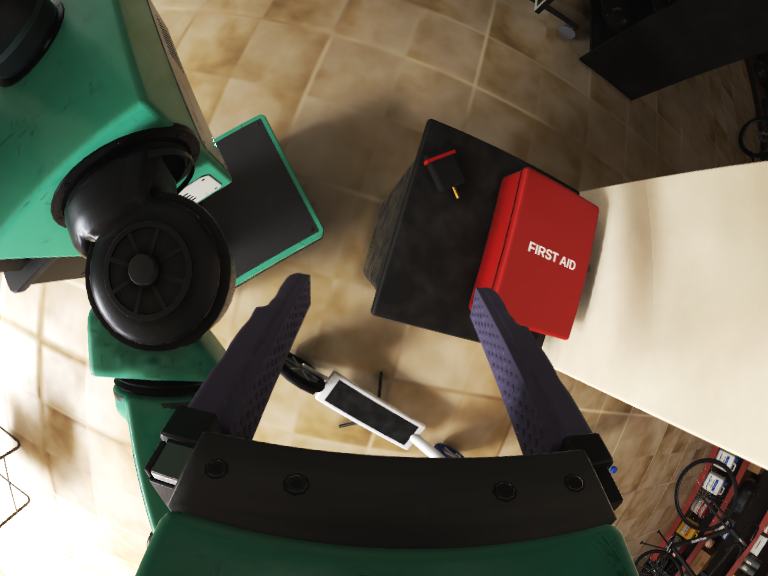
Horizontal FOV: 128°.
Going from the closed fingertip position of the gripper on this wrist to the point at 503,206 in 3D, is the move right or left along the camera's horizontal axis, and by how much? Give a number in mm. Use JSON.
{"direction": "right", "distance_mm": 217}

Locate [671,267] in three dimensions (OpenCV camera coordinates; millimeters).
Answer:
(490, -35, 439)

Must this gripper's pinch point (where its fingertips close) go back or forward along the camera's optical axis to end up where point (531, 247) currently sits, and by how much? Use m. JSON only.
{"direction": "forward", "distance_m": 0.388}

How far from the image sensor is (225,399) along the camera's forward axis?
80mm

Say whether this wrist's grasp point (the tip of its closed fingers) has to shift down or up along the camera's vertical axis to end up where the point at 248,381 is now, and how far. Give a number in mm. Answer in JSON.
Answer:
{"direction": "down", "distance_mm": 23}

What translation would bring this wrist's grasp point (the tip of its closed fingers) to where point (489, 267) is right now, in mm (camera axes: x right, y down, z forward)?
(185, -41, 425)

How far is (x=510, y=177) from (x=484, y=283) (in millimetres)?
209

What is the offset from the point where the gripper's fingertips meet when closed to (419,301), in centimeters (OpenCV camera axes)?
(6.0, 2.1, 45.1)

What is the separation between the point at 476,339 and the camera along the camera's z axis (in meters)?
0.651

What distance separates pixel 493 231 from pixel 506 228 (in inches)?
1.80

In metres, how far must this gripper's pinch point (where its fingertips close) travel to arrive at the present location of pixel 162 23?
0.401

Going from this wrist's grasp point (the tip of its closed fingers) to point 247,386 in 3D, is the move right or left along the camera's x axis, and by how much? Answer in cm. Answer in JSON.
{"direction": "left", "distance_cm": 4.2}

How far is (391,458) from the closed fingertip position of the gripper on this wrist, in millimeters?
113

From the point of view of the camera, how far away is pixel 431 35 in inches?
44.41

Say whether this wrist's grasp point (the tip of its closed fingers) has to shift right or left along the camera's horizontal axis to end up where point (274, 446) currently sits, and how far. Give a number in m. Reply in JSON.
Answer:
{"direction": "left", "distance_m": 0.025}

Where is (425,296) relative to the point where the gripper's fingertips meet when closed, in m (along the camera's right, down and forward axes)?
(0.071, 0.012, 0.452)

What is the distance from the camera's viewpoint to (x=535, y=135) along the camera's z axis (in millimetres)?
1255

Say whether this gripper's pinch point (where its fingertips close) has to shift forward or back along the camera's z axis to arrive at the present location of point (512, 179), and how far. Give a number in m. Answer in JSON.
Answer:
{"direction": "forward", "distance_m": 0.416}

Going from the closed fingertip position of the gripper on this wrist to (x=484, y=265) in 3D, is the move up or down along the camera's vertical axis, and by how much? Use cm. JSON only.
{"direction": "up", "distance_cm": 4.6}
